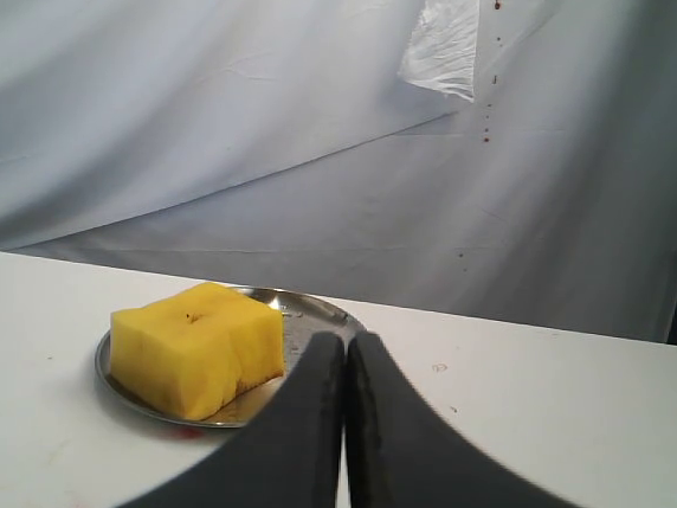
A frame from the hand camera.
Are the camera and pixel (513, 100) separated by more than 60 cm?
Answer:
yes
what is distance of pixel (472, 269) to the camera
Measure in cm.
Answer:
104.2 cm
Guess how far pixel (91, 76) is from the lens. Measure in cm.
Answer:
104.2 cm
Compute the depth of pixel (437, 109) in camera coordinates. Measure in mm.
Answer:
967 mm
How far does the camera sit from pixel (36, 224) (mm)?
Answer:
1130 mm
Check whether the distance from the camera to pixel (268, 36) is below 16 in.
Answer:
no
